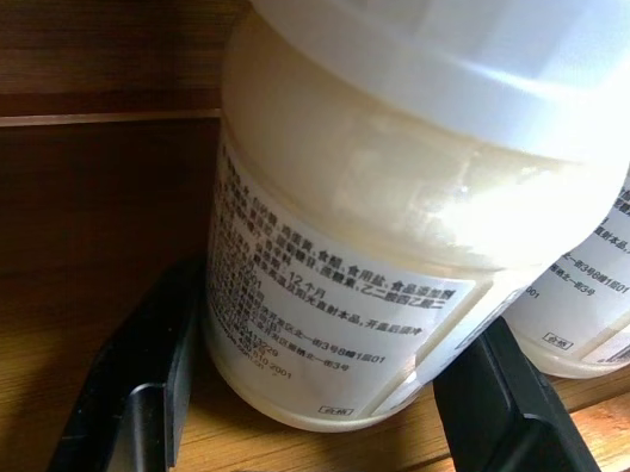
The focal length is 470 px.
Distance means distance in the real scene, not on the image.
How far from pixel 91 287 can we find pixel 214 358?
43 millimetres

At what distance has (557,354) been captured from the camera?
11.3cm

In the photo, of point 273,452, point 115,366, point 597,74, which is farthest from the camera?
point 273,452

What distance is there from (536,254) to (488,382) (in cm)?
3.0

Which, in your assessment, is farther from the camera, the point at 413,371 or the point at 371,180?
the point at 413,371

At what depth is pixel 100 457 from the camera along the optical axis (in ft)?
0.19

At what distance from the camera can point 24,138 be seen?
137 millimetres

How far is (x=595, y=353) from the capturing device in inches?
4.36

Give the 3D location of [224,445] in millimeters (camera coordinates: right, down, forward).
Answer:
(-19, 43, 95)

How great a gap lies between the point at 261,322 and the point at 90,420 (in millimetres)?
27

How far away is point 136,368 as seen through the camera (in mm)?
69

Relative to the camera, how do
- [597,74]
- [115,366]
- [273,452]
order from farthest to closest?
[273,452], [115,366], [597,74]

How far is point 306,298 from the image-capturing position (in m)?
0.06

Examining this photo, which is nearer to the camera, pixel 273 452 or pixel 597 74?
pixel 597 74

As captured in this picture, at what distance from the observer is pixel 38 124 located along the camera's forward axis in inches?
5.59

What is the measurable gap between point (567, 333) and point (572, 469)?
0.05 metres

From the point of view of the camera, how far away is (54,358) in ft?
0.32

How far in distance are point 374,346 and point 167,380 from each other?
0.101 feet

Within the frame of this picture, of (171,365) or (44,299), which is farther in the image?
(44,299)

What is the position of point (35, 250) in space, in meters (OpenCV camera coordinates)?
(-0.070, 0.004, 0.114)

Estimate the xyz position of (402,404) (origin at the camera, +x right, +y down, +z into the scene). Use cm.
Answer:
(1.6, 3.2, 8.9)

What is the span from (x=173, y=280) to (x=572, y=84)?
69mm

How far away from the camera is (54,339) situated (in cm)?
10.1
